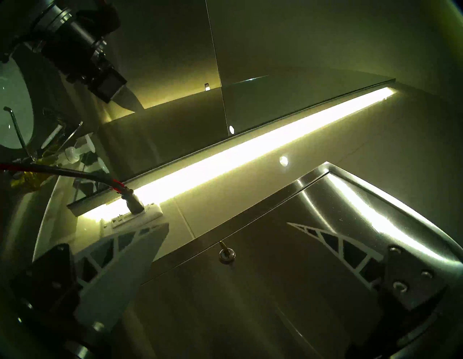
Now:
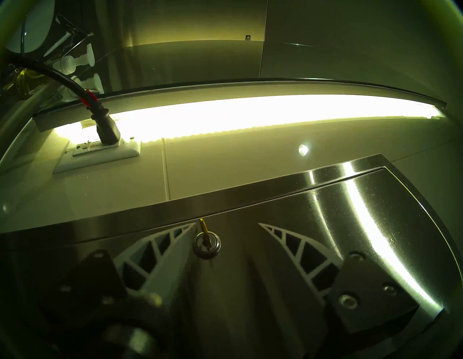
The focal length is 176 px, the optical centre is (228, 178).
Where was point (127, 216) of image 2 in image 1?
[173, 255]
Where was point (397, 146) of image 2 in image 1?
[343, 147]
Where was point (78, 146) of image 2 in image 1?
[113, 220]
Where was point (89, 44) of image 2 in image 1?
[86, 135]
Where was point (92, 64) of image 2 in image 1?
[93, 151]
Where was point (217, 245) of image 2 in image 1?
[233, 254]
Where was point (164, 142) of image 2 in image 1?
[176, 199]
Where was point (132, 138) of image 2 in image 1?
[152, 204]
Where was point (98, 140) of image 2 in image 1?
[128, 212]
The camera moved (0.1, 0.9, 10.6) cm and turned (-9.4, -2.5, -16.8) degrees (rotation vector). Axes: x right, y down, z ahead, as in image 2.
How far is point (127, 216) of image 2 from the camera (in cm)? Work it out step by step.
Match in image 1: (173, 255)
Lens distortion: small
Corrected for the turn = (173, 255) rotated by (9.4, 2.5, 16.8) degrees = (169, 206)
Shift in x = 169 - 127 = 42 px
Pixels from centre = 169 - 228 = -59 px
Depth = (focal length · move right - pixels from centre · move ahead) / shift = (176 · 0.1 - (-59) · 10.6) / 42 = (17.6 - (-625.4)) / 42 = 643 / 42 = 15.3 cm
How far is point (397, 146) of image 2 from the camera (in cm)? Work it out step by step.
Match in image 1: (343, 147)
Lens distortion: too large to triangulate
Estimated depth ≈ 27.3 cm
